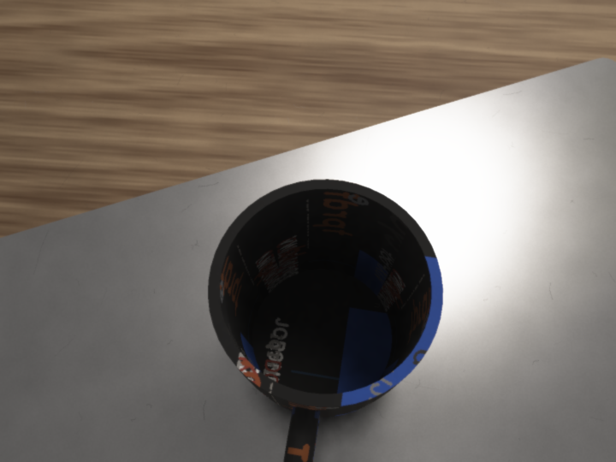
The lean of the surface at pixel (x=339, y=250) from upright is 3°.
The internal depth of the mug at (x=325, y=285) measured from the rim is 9.0 centimetres.
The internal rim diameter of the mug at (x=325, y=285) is 7.4 centimetres.
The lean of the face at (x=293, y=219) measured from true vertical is 1°.
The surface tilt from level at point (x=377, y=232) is 89°.
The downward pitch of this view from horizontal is 69°.
